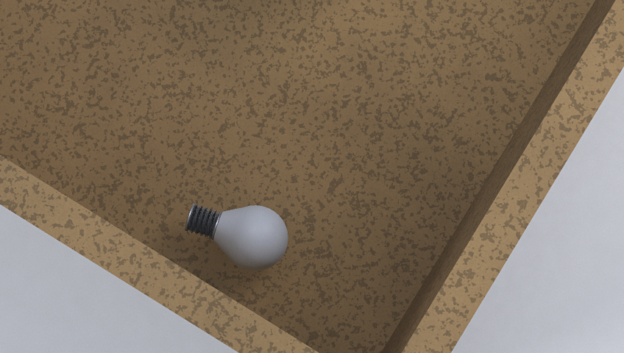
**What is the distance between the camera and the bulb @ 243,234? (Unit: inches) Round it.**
Roughly 23in

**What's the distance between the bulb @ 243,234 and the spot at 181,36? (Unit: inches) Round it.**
Roughly 4in

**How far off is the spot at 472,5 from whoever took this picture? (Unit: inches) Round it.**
Roughly 25in

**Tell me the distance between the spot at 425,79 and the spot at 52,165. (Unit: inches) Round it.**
Roughly 6in

